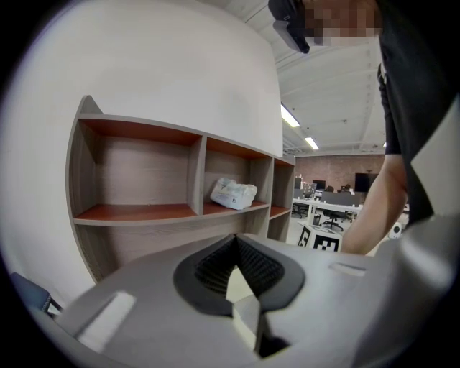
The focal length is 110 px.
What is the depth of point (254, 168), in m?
0.519
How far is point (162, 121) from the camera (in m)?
0.283
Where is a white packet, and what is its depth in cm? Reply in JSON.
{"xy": [233, 192], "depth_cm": 35.0}
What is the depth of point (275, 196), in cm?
69.5
